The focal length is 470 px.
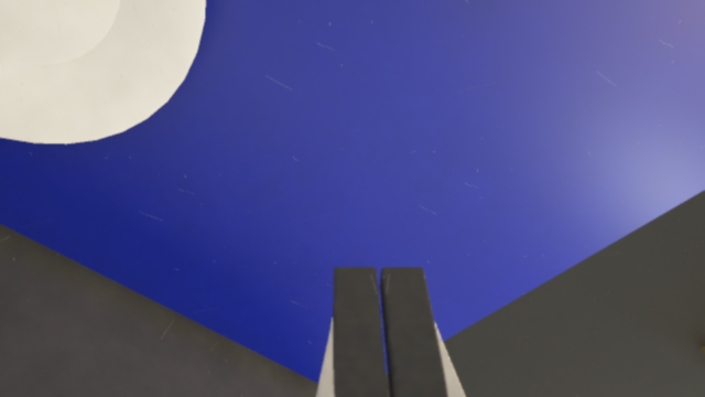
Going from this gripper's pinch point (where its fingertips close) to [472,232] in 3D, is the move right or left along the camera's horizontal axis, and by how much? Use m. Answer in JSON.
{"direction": "right", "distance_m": 0.105}

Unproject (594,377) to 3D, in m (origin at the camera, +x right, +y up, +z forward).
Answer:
(1.159, -0.858, 2.263)

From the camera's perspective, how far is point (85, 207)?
40.0 centimetres

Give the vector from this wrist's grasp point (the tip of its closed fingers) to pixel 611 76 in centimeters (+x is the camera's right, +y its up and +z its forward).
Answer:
(18.6, 10.8, 23.9)

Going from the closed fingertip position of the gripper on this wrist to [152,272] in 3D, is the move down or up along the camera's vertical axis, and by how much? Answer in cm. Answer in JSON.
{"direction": "down", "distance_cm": 5.3}

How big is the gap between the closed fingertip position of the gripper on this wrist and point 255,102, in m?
0.267

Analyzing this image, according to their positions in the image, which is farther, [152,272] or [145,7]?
[152,272]

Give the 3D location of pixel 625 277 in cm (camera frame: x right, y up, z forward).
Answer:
(106.1, -30.6, 183.7)

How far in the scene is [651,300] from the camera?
75.97 inches

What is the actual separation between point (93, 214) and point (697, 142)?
51.0 cm

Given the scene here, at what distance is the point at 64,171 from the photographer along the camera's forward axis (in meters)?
0.378

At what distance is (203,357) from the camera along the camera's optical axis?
0.498 m

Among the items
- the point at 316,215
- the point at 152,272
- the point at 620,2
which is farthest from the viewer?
the point at 152,272

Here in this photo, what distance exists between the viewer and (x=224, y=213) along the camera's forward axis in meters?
0.411

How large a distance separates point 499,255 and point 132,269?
35.0 cm

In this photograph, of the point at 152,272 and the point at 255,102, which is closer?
the point at 255,102

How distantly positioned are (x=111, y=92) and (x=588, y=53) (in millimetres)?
337

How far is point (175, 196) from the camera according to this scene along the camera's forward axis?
15.65 inches

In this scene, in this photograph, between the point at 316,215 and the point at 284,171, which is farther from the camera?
the point at 316,215

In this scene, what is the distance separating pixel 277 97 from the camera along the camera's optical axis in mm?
347

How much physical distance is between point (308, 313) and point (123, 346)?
17.7cm

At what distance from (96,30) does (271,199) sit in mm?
175

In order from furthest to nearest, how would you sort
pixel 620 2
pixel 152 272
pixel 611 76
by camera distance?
pixel 152 272 > pixel 611 76 > pixel 620 2

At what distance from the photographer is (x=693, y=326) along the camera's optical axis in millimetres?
2052

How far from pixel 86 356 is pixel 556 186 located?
434 mm

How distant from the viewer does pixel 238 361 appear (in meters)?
0.529

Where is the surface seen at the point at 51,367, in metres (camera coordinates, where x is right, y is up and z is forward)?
(-0.245, -0.138, 0.385)
